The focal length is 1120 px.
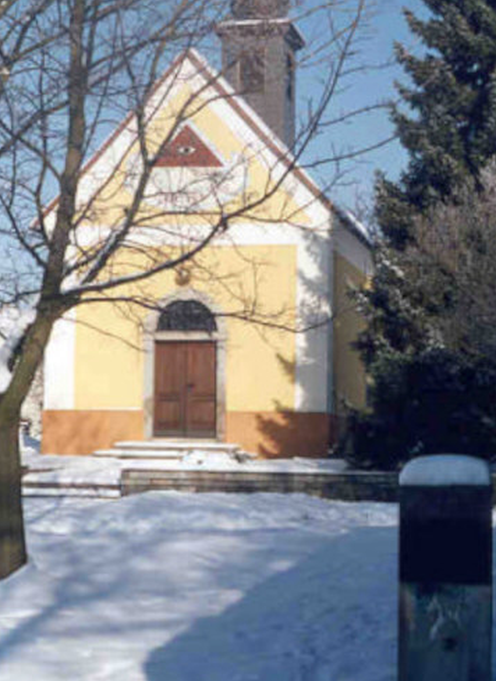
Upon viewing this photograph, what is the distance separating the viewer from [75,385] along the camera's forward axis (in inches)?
894

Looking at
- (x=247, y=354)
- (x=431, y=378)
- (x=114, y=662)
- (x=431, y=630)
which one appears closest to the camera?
(x=431, y=630)

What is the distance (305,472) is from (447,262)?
391 cm

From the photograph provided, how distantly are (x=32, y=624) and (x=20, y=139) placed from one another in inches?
143

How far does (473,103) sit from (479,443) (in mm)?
6062

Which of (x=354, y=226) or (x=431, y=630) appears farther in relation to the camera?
(x=354, y=226)

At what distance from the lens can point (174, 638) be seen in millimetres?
7420

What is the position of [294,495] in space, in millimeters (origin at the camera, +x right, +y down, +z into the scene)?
(679, 2253, 16391)

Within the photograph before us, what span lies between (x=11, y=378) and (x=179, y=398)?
44.3 ft

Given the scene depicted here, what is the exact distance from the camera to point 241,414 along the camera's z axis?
2214 centimetres

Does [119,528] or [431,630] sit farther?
[119,528]

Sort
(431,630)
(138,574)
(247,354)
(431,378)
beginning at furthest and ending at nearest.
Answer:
(247,354), (431,378), (138,574), (431,630)

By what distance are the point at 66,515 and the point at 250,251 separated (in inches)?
405

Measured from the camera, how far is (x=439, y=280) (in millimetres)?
18729

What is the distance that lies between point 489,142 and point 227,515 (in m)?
8.96

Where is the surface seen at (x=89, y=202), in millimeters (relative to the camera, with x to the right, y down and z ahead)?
(-1230, -1072, 8654)

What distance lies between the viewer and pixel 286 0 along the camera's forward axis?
29.2 ft

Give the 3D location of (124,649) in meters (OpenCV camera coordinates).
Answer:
(-0.78, 1.96, 7.13)

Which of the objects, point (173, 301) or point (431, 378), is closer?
point (431, 378)

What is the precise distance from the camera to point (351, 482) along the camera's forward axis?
17.0 metres

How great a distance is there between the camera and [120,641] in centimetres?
736

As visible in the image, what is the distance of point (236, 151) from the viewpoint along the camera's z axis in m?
21.4

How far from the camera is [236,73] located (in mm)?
9456
